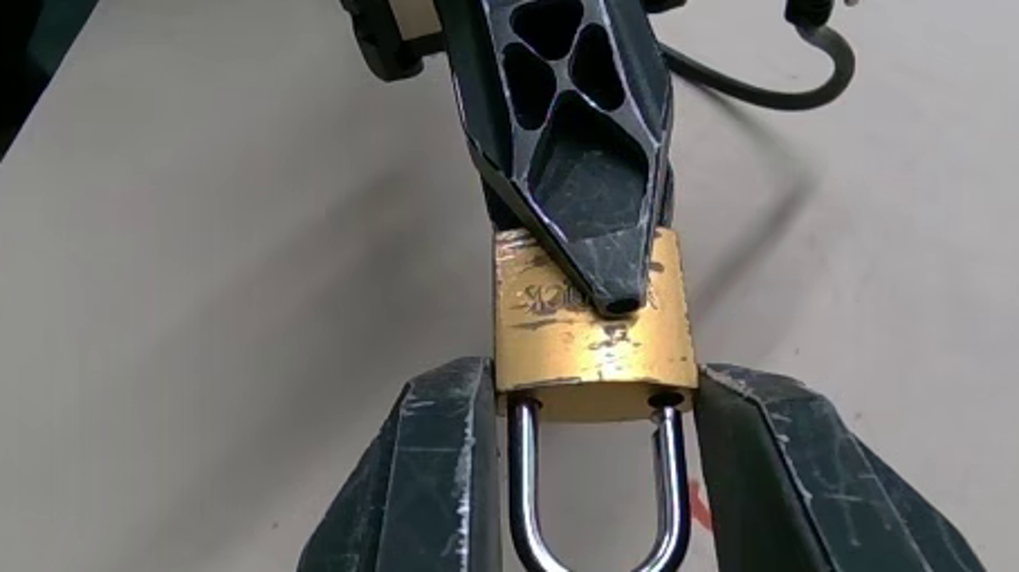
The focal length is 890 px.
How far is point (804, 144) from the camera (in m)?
0.303
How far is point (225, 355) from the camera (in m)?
0.203
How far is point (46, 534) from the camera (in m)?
0.170
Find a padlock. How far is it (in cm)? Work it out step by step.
Position in the image: (573, 362)
Edges: (509, 421), (681, 418)
Size in pixels = √((681 − 509)² + (421 − 418)²) = 172 px
True size ≈ 2.0 cm
Depth = focal length × true size / size in pixels = 890 × 2.0 / 172 = 10.3 cm
